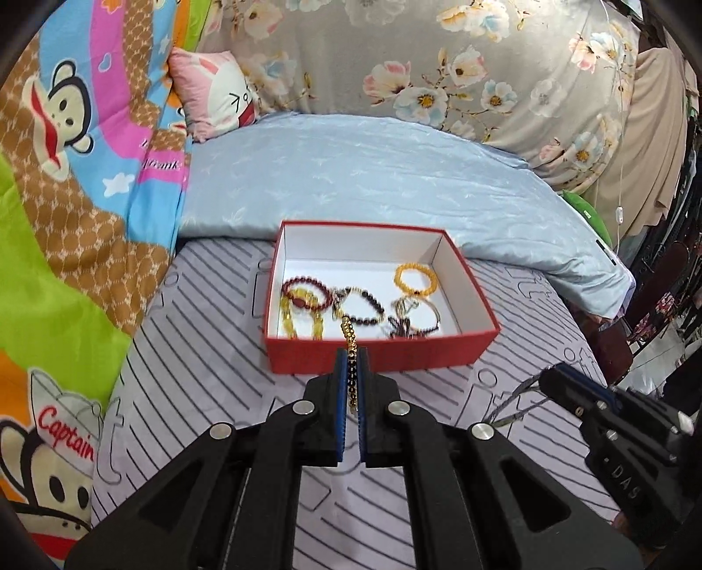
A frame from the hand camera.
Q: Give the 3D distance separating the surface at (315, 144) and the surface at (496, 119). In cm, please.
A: 83.2 centimetres
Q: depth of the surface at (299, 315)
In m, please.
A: 0.306 metres
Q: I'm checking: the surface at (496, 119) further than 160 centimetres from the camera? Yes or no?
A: No
